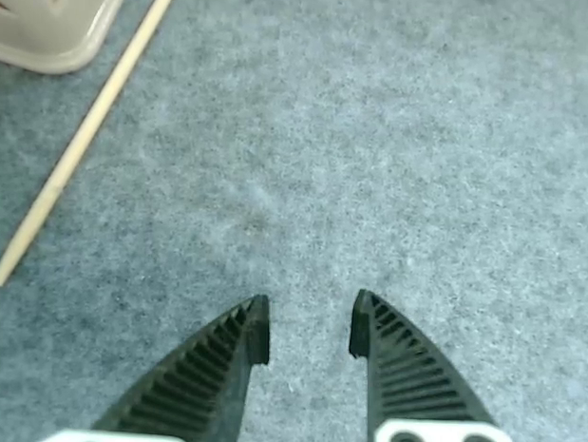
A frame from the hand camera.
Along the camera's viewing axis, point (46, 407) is 14 centimetres out.
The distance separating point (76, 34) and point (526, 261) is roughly 21 centimetres.
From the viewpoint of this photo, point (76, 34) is 17 centimetres away.
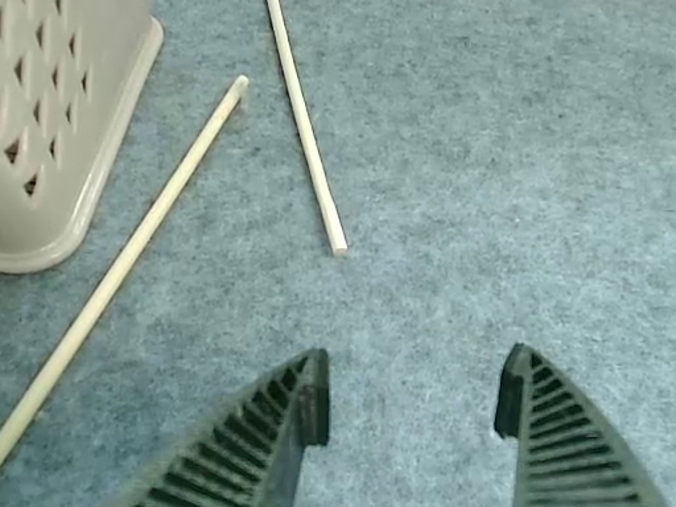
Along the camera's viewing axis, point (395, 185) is 24 centimetres out.
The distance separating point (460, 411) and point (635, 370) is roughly 7 centimetres.
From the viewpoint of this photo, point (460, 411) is 19 centimetres away.
